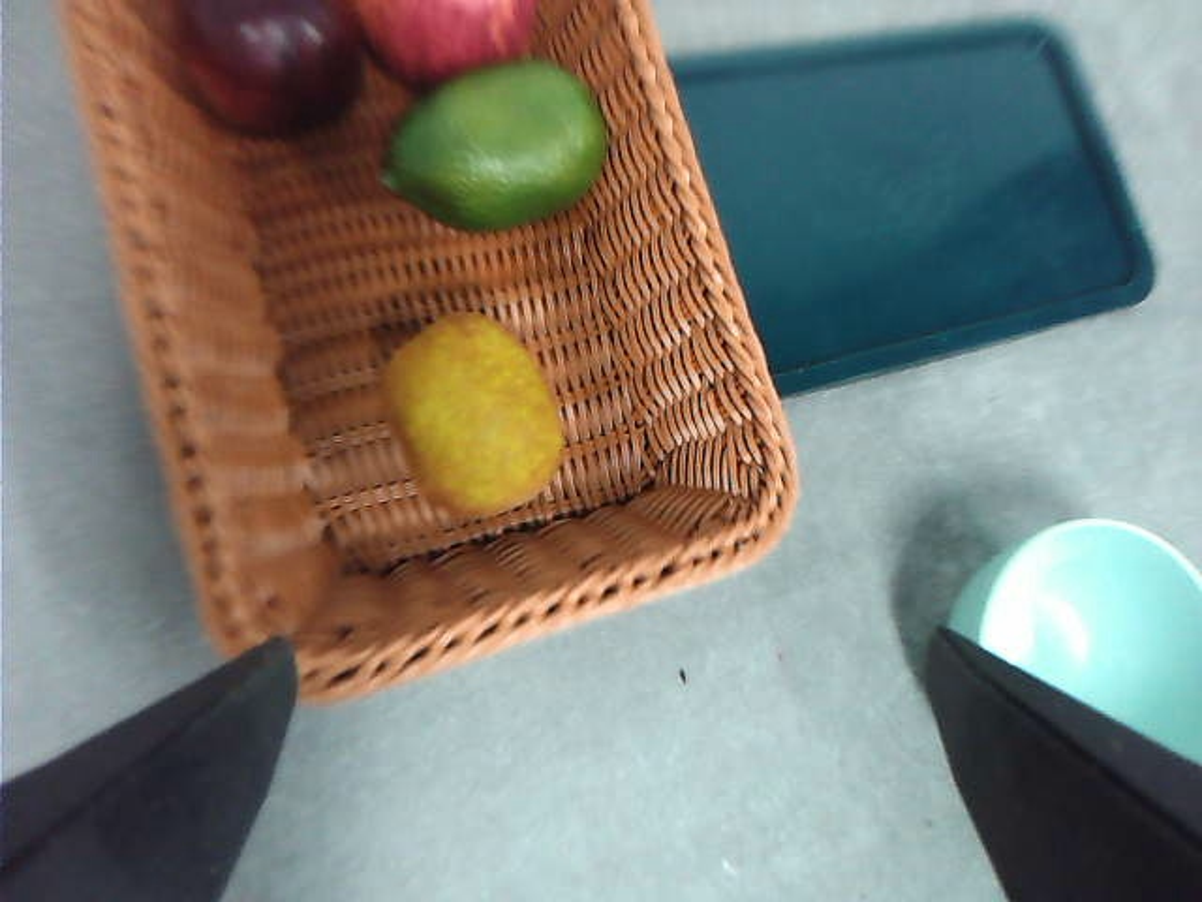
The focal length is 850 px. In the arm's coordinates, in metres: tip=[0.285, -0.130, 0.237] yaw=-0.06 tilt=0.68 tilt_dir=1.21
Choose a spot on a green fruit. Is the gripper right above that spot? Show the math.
Green fruit: at (502, 143)
Where the gripper would land: (488, 686)
Offset right in the image ~ -0.009 m
Offset up in the image ~ 0.183 m
Image right, in the arm's axes = (cos(yaw), sin(yaw)) = (cos(-0.06), sin(-0.06)) = (0.998, -0.060)
Image up, in the arm's axes = (-sin(yaw), cos(yaw)) = (0.060, 0.998)
Move = offset right * image right + offset up * image up = -0.009 * (0.998, -0.060) + 0.183 * (0.060, 0.998) = (0.002, 0.183) m
New position = tip + move = (0.285, -0.130) + (0.002, 0.183) = (0.287, 0.053) m
Distance to move = sqrt(0.002**2 + 0.183**2) = 0.183 m
Lined up (within 0.02 m)? 0.183 >= 0.02, so no
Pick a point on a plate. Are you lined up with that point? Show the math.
Plate: at (902, 188)
Where the gripper would land: (488, 686)
Offset right in the image ~ 0.188 m
Offset up in the image ~ 0.232 m
Image right, in the arm's axes = (cos(yaw), sin(yaw)) = (cos(-0.06), sin(-0.06)) = (0.998, -0.060)
Image up, in the arm's axes = (-sin(yaw), cos(yaw)) = (0.060, 0.998)
Move = offset right * image right + offset up * image up = 0.188 * (0.998, -0.060) + 0.232 * (0.060, 0.998) = (0.202, 0.220) m
New position = tip + move = (0.285, -0.130) + (0.202, 0.220) = (0.487, 0.090) m
Distance to move = sqrt(0.202**2 + 0.220**2) = 0.299 m
Lined up (within 0.02 m)? 0.299 >= 0.02, so no
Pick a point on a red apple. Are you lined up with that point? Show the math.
Red apple: at (447, 29)
Where the gripper would land: (488, 686)
Offset right in the image ~ -0.029 m
Offset up in the image ~ 0.221 m
Image right, in the arm's axes = (cos(yaw), sin(yaw)) = (cos(-0.06), sin(-0.06)) = (0.998, -0.060)
Image up, in the arm's axes = (-sin(yaw), cos(yaw)) = (0.060, 0.998)
Move = offset right * image right + offset up * image up = -0.029 * (0.998, -0.060) + 0.221 * (0.060, 0.998) = (-0.016, 0.222) m
New position = tip + move = (0.285, -0.130) + (-0.016, 0.222) = (0.269, 0.092) m
Distance to move = sqrt((-0.016)**2 + 0.222**2) = 0.223 m
Lined up (within 0.02 m)? 0.223 >= 0.02, so no
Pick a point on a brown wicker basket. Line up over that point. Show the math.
Brown wicker basket: at (209, 433)
Where the gripper would land: (488, 686)
Offset right in the image ~ -0.092 m
Offset up in the image ~ 0.073 m
Image right, in the arm's axes = (cos(yaw), sin(yaw)) = (cos(-0.06), sin(-0.06)) = (0.998, -0.060)
Image up, in the arm's axes = (-sin(yaw), cos(yaw)) = (0.060, 0.998)
Move = offset right * image right + offset up * image up = -0.092 * (0.998, -0.060) + 0.073 * (0.060, 0.998) = (-0.087, 0.078) m
New position = tip + move = (0.285, -0.130) + (-0.087, 0.078) = (0.198, -0.052) m
Distance to move = sqrt((-0.087)**2 + 0.078**2) = 0.117 m
Lined up before moving (within 0.02 m)? 0.117 >= 0.02, so no
